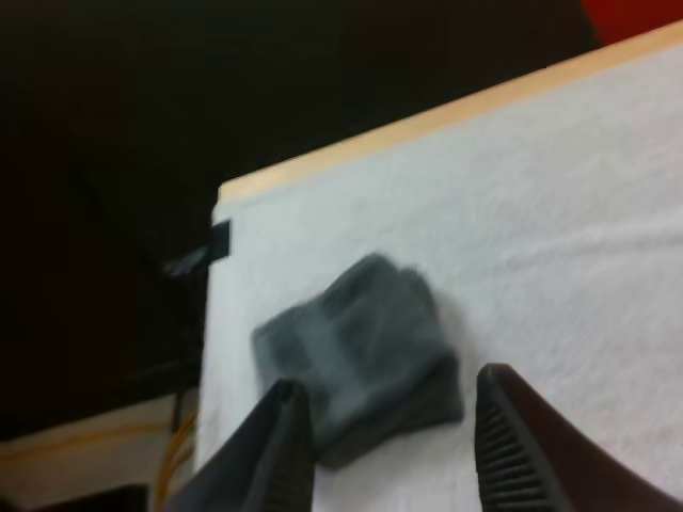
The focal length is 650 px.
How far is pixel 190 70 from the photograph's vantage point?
111.8cm

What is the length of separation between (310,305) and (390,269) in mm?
79

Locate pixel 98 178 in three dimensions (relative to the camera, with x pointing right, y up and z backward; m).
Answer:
(-0.497, 0.173, -1.275)

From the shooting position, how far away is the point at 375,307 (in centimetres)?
53.9

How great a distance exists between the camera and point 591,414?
1.452ft

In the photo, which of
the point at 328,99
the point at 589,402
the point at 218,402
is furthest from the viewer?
the point at 328,99

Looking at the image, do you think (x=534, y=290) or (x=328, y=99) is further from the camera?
(x=328, y=99)

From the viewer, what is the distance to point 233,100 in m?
1.161

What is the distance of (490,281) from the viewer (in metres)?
0.570

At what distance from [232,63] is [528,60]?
504 millimetres

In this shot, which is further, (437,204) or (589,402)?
(437,204)

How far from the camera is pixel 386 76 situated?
1125 mm

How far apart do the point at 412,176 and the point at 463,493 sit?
0.388 meters

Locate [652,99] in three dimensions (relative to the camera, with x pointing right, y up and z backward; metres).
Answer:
(0.301, 0.169, -0.662)

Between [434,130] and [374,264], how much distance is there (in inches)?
11.23

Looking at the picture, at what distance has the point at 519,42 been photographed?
109.0 cm

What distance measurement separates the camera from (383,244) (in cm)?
66.5

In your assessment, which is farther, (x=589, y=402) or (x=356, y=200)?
(x=356, y=200)

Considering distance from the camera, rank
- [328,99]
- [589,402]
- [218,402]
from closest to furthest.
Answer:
[589,402]
[218,402]
[328,99]

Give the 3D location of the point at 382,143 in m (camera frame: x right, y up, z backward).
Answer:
(0.035, 0.154, -0.806)

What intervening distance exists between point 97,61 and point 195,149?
0.221 meters

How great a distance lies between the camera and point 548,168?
0.649 metres

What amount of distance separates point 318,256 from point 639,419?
0.365m
